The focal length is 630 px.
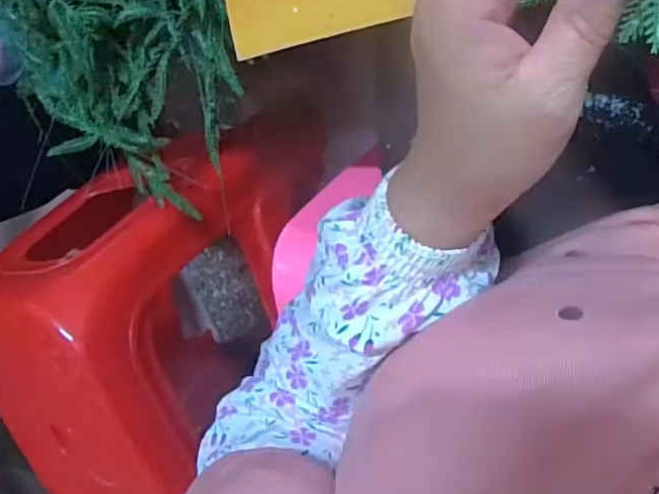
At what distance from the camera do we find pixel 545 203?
347mm

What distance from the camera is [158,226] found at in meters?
0.609

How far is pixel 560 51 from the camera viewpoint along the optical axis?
0.176m

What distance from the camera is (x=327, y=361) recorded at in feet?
0.938

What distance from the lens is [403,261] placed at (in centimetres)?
24.4

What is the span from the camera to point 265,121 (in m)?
0.839

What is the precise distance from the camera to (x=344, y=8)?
288mm

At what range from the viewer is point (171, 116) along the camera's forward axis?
102.6 centimetres

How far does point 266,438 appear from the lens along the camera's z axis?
0.998 feet
